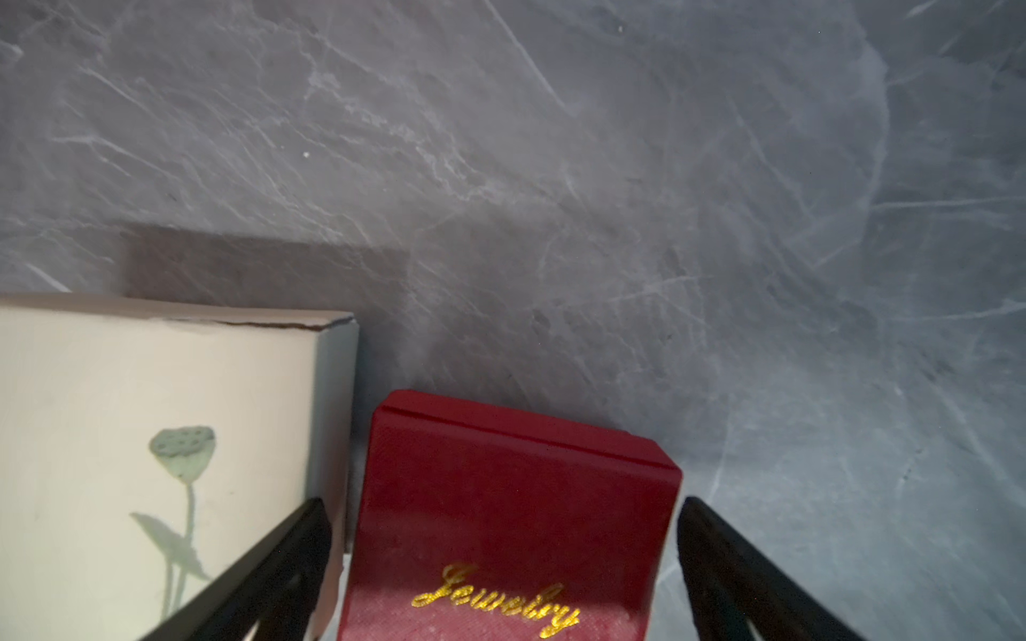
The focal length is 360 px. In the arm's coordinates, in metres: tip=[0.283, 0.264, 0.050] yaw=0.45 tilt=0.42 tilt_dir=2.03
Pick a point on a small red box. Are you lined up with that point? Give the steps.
Small red box: at (511, 500)
Spot straight below the gripper: (504, 517)
Offset right in the picture ≈ 0.002 m
Offset up in the picture ≈ 0.006 m
Picture right, in the arm's axes = (cos(yaw), sin(yaw)) = (cos(0.45), sin(0.45)) = (0.900, 0.435)
Picture up, in the arm's axes = (-sin(yaw), cos(yaw)) = (-0.435, 0.900)
Move = offset right · picture right + offset up · picture up = 0.002 · (0.900, 0.435) + 0.006 · (-0.435, 0.900) = (-0.001, 0.006) m
Target = tip + move = (0.283, 0.264) + (-0.001, 0.006) = (0.282, 0.270) m
Length of the move = √((-0.001)² + 0.006²) = 0.006 m
Lined up (within 0.02 m)? 0.006 < 0.02, so yes
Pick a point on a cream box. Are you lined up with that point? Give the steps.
Cream box: at (139, 444)
Spot straight below the gripper: (504, 517)
Offset right in the picture ≈ -0.093 m
Offset up in the picture ≈ 0.018 m
Picture right, in the arm's axes = (cos(yaw), sin(yaw)) = (cos(0.45), sin(0.45)) = (0.900, 0.435)
Picture up, in the arm's axes = (-sin(yaw), cos(yaw)) = (-0.435, 0.900)
Move = offset right · picture right + offset up · picture up = -0.093 · (0.900, 0.435) + 0.018 · (-0.435, 0.900) = (-0.092, -0.024) m
Target = tip + move = (0.283, 0.264) + (-0.092, -0.024) = (0.191, 0.240) m
Length of the move = √((-0.092)² + (-0.024)²) = 0.095 m
Lined up (within 0.02 m)? 0.095 ≥ 0.02, so no
